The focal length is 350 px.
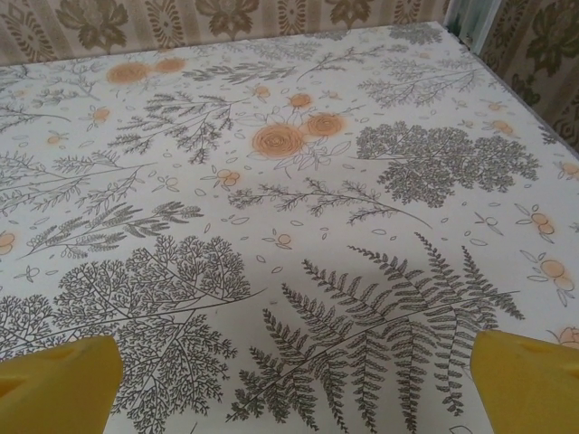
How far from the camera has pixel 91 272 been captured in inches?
8.07

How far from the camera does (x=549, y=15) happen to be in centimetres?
33.9

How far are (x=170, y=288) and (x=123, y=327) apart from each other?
30 millimetres

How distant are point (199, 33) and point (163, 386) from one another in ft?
1.242

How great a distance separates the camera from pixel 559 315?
185 millimetres

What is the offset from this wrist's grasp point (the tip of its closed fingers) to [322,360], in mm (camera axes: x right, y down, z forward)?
(14, 35, 80)

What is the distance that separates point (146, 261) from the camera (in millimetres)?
209

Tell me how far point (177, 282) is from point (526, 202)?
0.230 metres

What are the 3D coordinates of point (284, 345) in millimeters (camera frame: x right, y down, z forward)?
(-4, 65, 178)

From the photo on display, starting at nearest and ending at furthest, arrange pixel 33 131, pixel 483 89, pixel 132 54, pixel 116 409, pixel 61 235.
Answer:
pixel 116 409 → pixel 61 235 → pixel 33 131 → pixel 483 89 → pixel 132 54

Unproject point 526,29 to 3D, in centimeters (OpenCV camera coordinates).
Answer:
(24.7, -19.8, 36.8)

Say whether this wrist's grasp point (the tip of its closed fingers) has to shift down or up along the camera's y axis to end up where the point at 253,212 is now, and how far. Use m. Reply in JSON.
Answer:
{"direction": "up", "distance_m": 0.038}

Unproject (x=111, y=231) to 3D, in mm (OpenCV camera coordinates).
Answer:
(-115, 9, 224)

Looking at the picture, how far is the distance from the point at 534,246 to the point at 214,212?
0.199 metres

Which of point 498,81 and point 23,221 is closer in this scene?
point 23,221

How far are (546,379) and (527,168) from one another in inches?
9.12

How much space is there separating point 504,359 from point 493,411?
0.016m

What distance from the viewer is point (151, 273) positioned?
0.670 feet

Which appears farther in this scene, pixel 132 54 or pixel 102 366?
pixel 132 54

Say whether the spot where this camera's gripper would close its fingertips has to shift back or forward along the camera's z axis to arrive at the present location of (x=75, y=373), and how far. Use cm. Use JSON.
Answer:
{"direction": "back", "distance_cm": 1.7}

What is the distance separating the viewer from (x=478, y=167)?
25.4 cm

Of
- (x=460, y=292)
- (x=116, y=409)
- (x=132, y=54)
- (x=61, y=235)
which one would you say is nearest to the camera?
(x=116, y=409)

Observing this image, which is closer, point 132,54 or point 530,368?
point 530,368

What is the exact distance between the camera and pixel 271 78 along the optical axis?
0.332m

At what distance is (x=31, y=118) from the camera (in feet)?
0.977

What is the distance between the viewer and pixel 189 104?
30.7cm

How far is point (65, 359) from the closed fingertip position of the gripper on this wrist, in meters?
0.054
